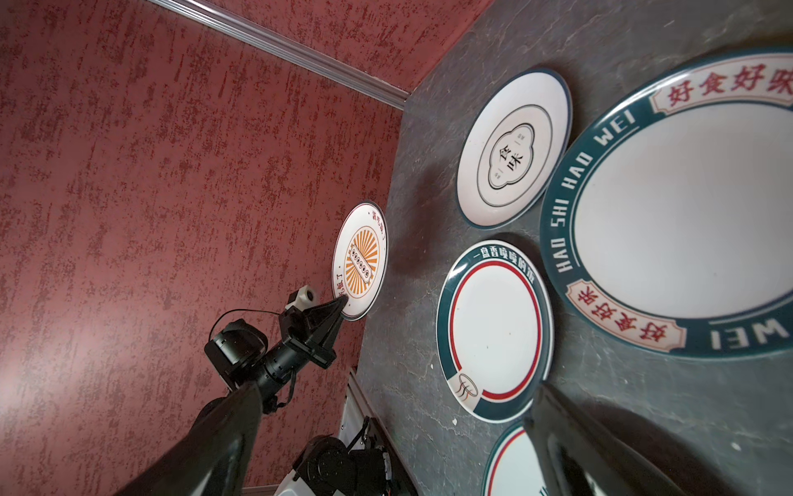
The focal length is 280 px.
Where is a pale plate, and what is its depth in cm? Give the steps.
Location: (667, 218)
Opposite edges: (666, 75), (666, 353)
Apparent span = 353 − 75 = 278 px
Physical span ≈ 17.8 cm
Depth = focal length × physical span / apparent span = 280 × 17.8 / 278 = 17.9 cm
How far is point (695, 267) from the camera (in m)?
0.17
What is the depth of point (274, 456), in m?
0.70
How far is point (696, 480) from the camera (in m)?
0.16
